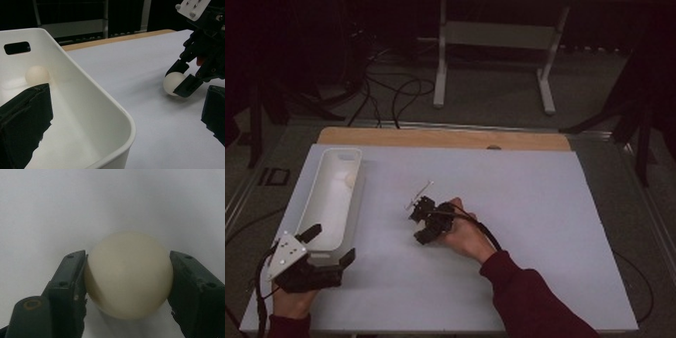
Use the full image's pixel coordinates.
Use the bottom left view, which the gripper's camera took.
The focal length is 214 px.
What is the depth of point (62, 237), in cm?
13.1
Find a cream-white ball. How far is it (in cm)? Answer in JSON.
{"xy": [128, 275], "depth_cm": 7.2}
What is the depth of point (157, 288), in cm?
7.5
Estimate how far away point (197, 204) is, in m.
0.14
